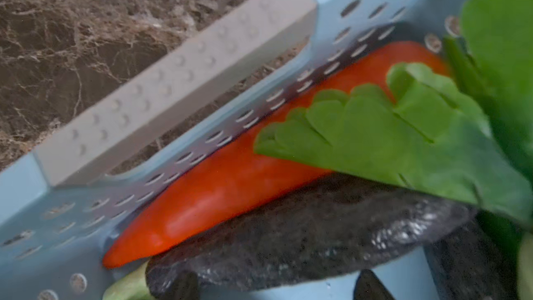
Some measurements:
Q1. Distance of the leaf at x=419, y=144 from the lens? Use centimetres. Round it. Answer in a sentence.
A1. The picture puts the leaf at x=419, y=144 at a depth of 9 cm.

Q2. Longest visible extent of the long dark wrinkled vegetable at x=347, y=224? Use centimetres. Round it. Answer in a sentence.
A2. End to end, the long dark wrinkled vegetable at x=347, y=224 spans about 15 cm.

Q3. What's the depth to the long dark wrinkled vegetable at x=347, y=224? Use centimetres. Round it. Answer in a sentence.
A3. From the lens, the long dark wrinkled vegetable at x=347, y=224 is about 11 cm away.

